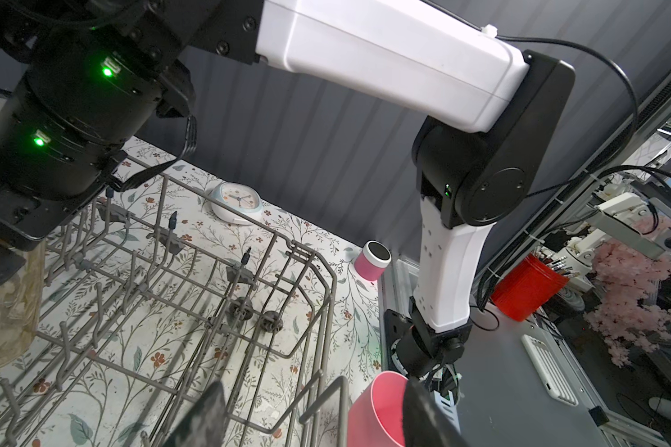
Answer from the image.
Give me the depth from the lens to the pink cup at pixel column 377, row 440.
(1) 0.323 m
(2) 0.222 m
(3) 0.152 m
(1)
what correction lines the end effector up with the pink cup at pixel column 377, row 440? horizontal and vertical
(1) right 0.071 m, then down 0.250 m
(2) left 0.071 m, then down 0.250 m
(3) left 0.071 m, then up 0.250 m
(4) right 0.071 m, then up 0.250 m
(1)
